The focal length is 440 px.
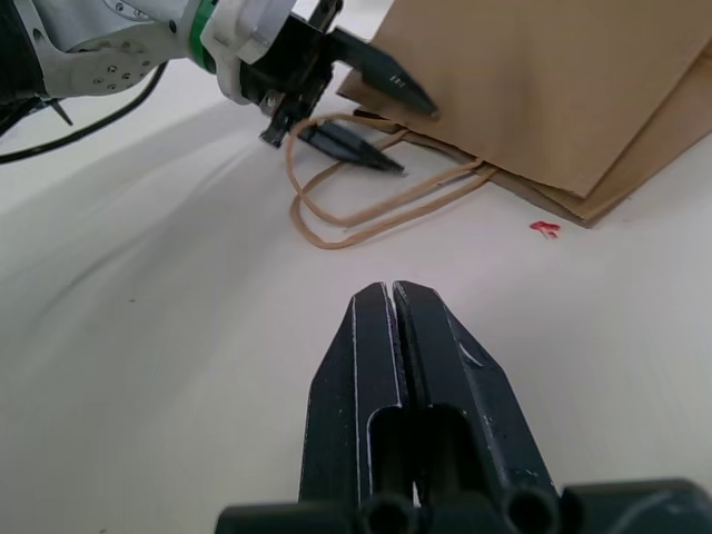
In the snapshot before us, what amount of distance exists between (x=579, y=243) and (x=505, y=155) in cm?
6.3

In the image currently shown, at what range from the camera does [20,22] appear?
0.21 meters

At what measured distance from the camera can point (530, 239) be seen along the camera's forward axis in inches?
7.28

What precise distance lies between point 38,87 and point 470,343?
0.874 feet

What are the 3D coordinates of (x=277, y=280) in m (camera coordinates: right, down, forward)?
(-0.033, 0.006, 0.206)

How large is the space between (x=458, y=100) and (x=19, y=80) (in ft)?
0.76

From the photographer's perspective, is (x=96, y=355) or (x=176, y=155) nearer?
(x=96, y=355)

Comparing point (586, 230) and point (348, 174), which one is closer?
point (586, 230)

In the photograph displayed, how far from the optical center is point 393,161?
0.25 meters

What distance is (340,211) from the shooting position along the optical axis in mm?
234

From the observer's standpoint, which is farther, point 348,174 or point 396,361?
point 348,174

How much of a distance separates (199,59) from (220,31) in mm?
41

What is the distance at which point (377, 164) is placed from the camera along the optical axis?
25.2 centimetres

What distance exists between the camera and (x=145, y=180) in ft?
1.00

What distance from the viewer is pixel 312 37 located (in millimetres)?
252

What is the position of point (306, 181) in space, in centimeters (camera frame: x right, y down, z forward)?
(-2.5, -5.0, 26.1)

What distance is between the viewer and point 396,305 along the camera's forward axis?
0.08m

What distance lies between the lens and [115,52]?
0.804ft

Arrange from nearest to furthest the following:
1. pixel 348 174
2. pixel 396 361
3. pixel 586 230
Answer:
pixel 396 361, pixel 586 230, pixel 348 174

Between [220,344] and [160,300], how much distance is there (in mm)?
51

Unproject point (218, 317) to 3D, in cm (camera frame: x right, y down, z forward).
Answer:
(-5.9, 2.3, 20.0)

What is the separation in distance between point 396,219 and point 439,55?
0.382 feet

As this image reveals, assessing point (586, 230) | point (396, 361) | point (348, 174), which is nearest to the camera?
point (396, 361)
